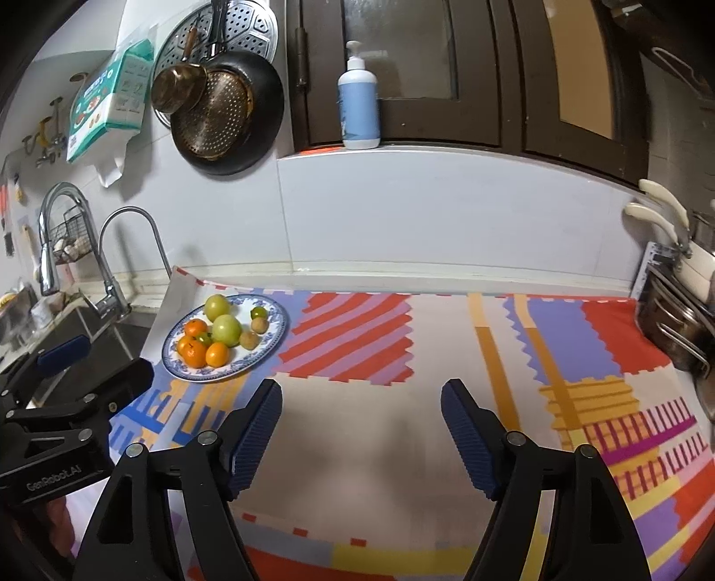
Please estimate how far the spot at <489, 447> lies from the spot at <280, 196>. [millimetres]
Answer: 452
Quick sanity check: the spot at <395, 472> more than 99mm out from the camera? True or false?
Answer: true
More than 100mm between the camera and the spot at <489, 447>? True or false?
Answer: false
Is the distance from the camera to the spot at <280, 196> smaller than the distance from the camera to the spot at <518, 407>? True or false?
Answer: false
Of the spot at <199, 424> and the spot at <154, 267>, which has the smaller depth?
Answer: spot at <199, 424>
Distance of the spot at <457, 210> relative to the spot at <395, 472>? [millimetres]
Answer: 369
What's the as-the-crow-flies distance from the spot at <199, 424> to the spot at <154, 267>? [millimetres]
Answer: 490
